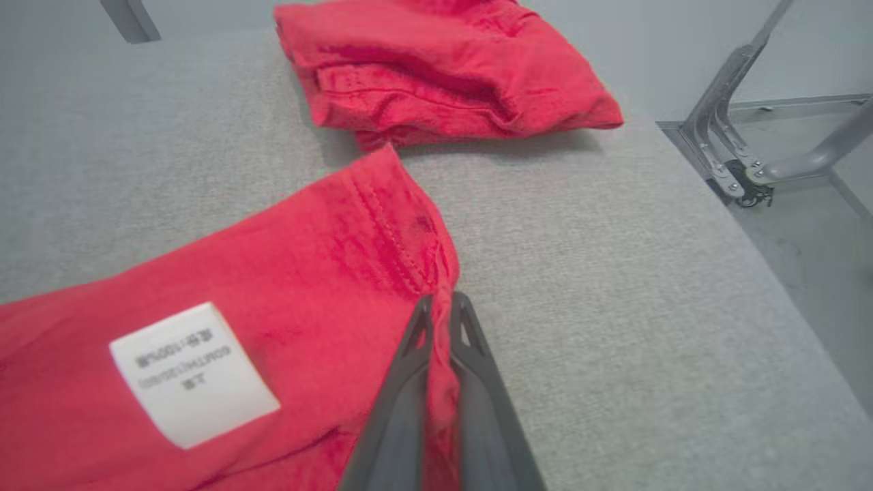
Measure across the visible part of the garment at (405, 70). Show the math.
Actual span: about 14.5 cm
Endpoints: (299, 79), (581, 56)
Span in the image = sqrt((581 - 299)^2 + (79 - 56)^2) = 283 px
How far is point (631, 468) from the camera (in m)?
0.111
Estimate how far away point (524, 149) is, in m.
0.185
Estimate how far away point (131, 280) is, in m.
0.116
